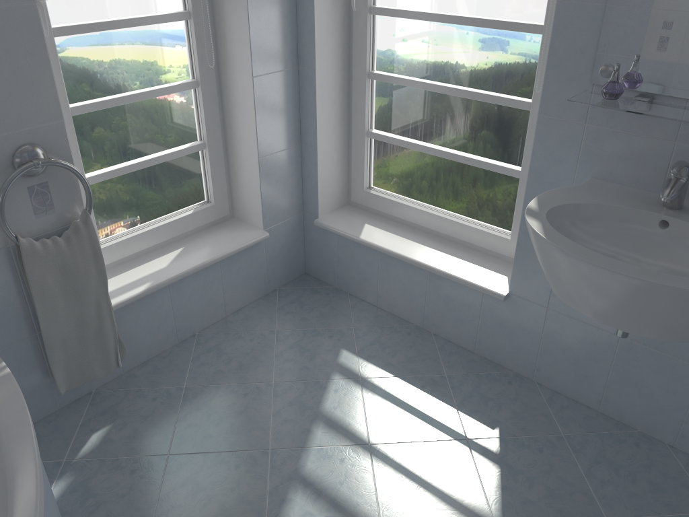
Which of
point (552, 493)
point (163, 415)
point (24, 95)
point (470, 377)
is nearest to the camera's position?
point (24, 95)

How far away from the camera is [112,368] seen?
216 cm

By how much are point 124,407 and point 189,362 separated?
0.31 metres

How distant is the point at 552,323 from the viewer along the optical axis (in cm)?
213

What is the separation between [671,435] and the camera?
199 centimetres

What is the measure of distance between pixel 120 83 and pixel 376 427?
4.98 feet

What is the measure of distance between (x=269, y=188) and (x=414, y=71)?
78 cm

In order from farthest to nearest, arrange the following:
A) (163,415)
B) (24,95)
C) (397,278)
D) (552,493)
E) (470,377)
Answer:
(397,278) > (470,377) > (163,415) > (552,493) > (24,95)

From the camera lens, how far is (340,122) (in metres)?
2.66

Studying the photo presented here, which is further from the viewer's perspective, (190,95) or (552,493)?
(190,95)

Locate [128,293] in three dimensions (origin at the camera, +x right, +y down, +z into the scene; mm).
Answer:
(-798, 128, 2200)

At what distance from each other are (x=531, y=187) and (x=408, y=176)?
70cm

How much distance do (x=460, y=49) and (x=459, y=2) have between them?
0.53 feet

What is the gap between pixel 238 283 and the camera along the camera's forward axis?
8.66ft

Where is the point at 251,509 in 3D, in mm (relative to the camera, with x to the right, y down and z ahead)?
(-276, 751, 1783)

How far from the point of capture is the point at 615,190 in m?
1.75

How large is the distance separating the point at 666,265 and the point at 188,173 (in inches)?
70.7

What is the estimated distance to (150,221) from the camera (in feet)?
7.95

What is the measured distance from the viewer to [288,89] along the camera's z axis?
2.49 metres

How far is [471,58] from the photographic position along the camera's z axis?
7.18 ft

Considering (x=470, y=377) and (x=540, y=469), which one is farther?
(x=470, y=377)

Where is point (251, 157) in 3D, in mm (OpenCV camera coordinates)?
(-389, -425, 2507)

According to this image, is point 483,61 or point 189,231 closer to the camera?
point 483,61
